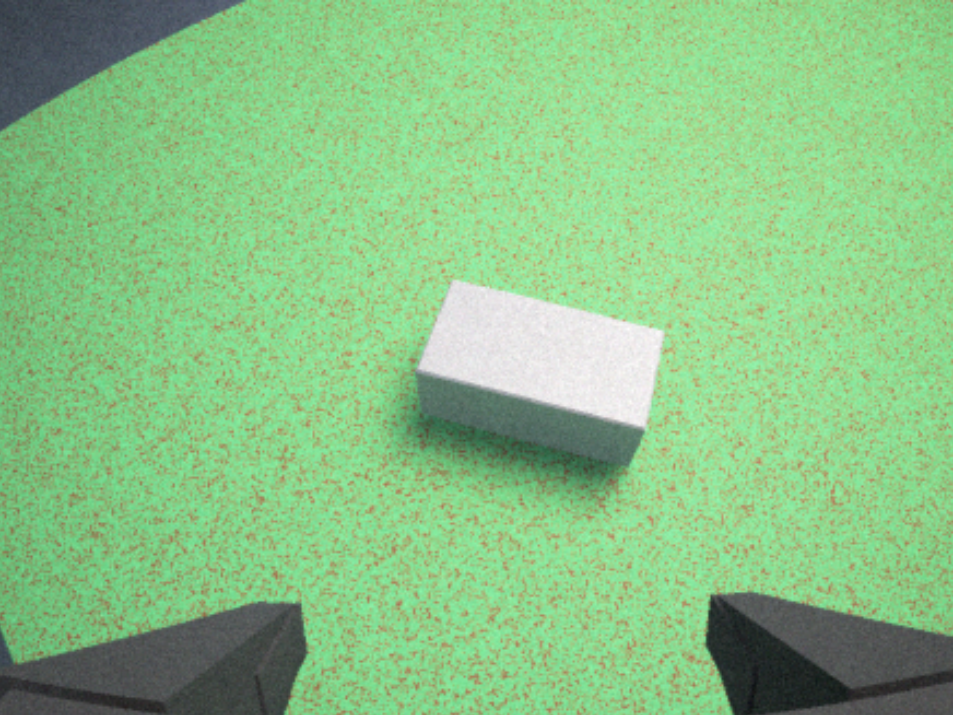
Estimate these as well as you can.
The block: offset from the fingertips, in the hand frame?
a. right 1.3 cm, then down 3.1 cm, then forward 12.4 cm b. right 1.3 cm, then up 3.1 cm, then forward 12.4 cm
b
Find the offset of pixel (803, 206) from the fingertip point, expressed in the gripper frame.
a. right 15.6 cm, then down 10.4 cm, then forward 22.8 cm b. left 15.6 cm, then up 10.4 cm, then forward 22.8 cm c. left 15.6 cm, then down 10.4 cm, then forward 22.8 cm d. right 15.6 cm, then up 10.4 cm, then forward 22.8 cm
d
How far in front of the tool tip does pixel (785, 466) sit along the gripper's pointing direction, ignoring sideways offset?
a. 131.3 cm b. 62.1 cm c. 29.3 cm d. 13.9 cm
d
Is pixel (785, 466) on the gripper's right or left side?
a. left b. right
b
